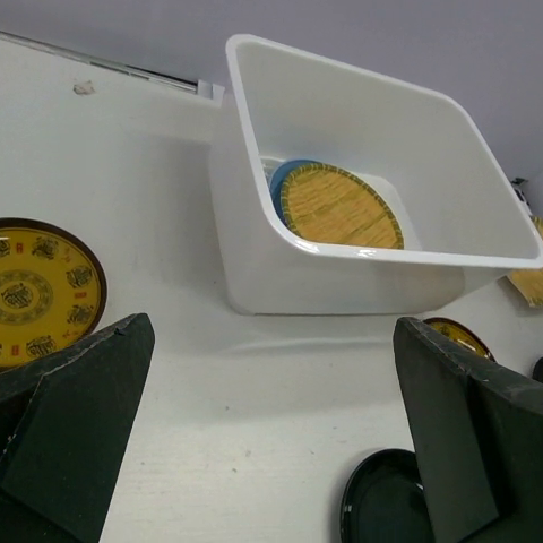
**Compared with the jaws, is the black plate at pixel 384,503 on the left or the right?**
Looks like right.

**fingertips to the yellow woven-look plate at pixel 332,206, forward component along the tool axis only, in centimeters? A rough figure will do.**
33 centimetres from the fingertips.

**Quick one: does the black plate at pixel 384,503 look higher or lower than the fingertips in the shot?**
In the shot, the black plate at pixel 384,503 appears lower than the fingertips.

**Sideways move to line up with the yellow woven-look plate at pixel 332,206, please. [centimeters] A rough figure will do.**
Roughly 6 centimetres to the right for the yellow woven-look plate at pixel 332,206.

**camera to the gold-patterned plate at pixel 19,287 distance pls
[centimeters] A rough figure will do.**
The depth is 39 centimetres.

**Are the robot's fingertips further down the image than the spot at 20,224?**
Yes.

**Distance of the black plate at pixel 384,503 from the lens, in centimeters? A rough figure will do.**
That's 43 centimetres.

